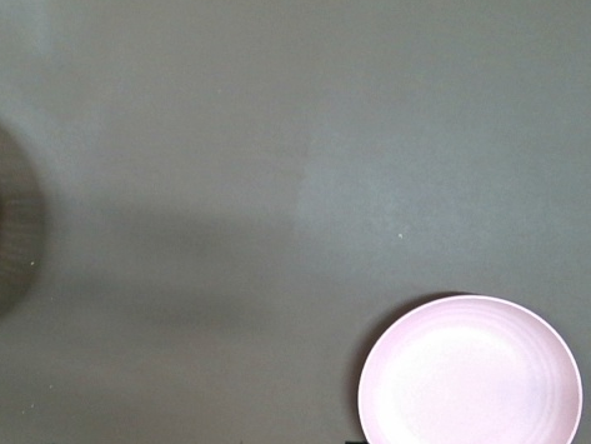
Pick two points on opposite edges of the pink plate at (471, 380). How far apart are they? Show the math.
Actual size ≈ 19.9 cm
Edges: (359, 397), (581, 397)
Size in the image = 581 − 359 = 222 px
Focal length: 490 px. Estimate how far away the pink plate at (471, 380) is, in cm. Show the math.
Distance = focal length × actual size / size in the image = 490 × 19.9 / 222 = 43.9 cm
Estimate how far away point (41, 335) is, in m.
0.518
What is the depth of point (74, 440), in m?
0.528
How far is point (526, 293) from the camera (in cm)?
45.0
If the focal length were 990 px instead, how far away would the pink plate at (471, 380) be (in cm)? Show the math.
Distance = focal length × actual size / size in the image = 990 × 19.9 / 222 = 88.7 cm
